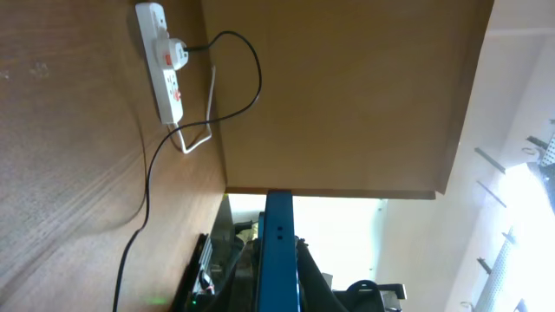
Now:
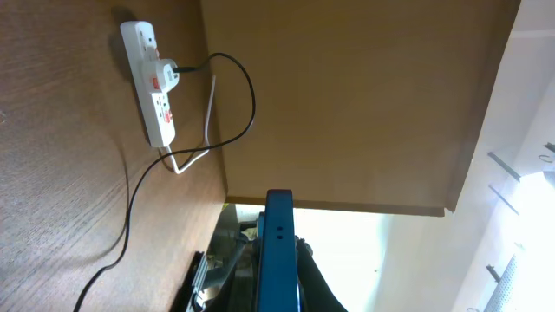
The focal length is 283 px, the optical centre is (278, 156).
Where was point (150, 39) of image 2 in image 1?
[161, 20]
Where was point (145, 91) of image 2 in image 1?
[157, 68]
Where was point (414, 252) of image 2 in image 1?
[407, 249]
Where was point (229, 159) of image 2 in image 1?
[228, 152]
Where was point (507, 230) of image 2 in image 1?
[496, 224]
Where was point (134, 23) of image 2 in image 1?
[148, 4]
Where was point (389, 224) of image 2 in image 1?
[383, 220]
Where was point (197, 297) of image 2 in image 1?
[204, 274]
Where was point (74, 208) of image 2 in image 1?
[100, 165]
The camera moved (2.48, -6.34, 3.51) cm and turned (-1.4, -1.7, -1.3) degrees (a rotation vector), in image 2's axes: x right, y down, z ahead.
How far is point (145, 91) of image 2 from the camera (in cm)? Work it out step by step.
Match in image 1: (157, 68)
Lens distortion: small
Without the rotation = (157, 68) rotated by (1.4, 1.7, 1.3) degrees = (168, 59)
Disparity in y = 59 - 91 = -32 px
Pixels from centre = 59 - 156 = -97 px
Depth = (focal length * move down - pixels from centre * move ahead) / disparity = (283 * (-6.34) - (-97) * 3.51) / (-32) = (-1794.22 - (-340.47)) / (-32) = -1453.75 / (-32) = 45.4 cm
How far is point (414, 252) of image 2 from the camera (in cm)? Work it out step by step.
Match in image 1: (407, 249)
Lens distortion: small
Without the rotation = (407, 249) rotated by (1.4, 1.7, 1.3) degrees = (414, 246)
Disparity in y = 246 - 252 = -6 px, too small to triangulate
Depth ~ 317.3 cm
